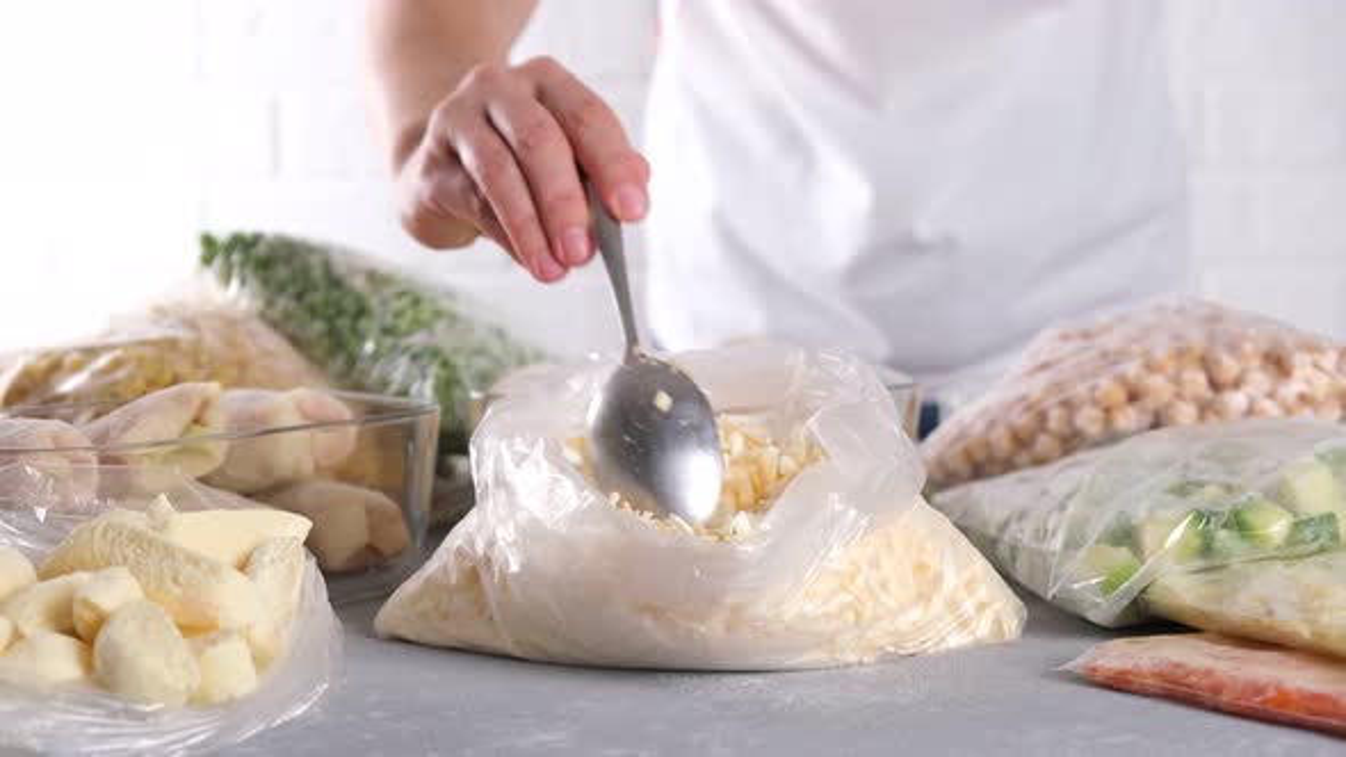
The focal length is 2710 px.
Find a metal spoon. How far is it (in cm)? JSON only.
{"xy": [649, 413], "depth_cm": 93.6}
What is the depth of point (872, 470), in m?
0.90
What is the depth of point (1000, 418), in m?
1.11
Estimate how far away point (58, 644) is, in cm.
77.9
